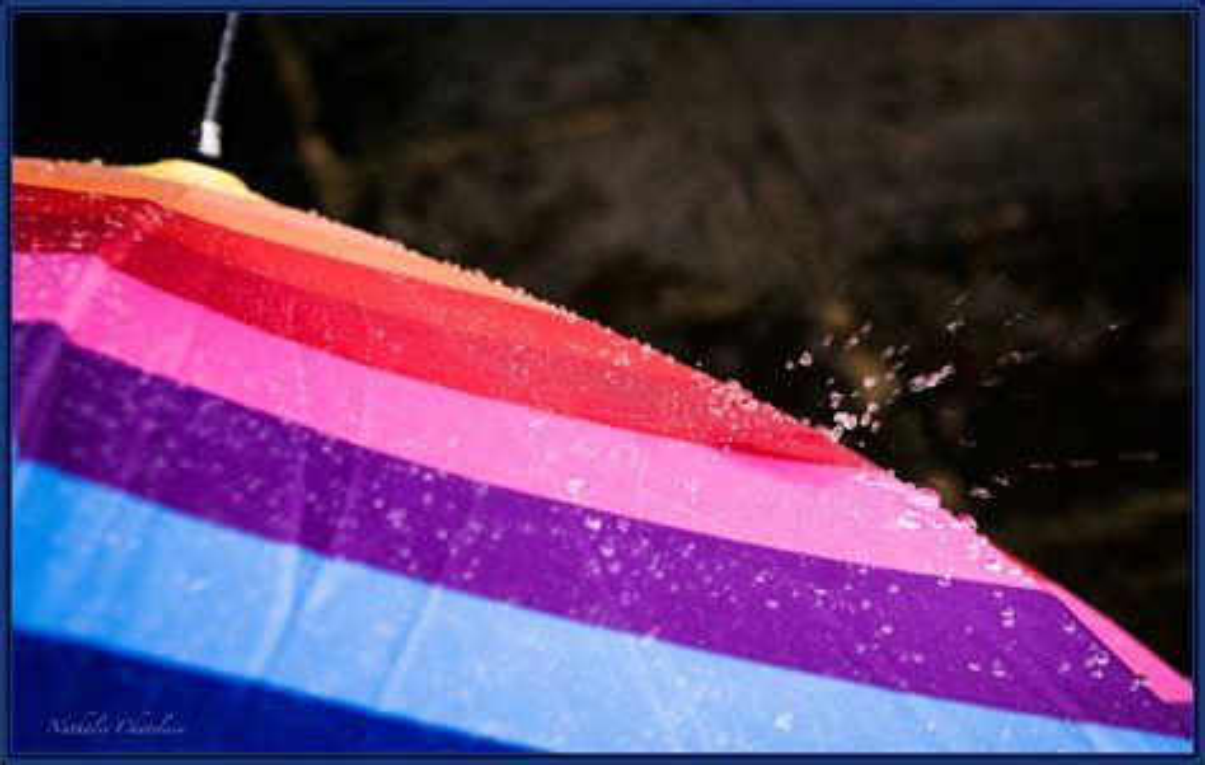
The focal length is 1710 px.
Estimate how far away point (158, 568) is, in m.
0.757
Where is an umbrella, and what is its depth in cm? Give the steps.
Position in the image: (469, 517)
Opposite edges: (21, 405), (1180, 710)
Apparent span = sqrt((1180 - 21)^2 + (710 - 405)^2) = 1198 px
Actual span: about 58.0 cm
Depth = focal length * actual span / apparent span = 1710 * 58.0 / 1198 = 82.8 cm
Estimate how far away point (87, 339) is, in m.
0.797
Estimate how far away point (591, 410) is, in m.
0.912
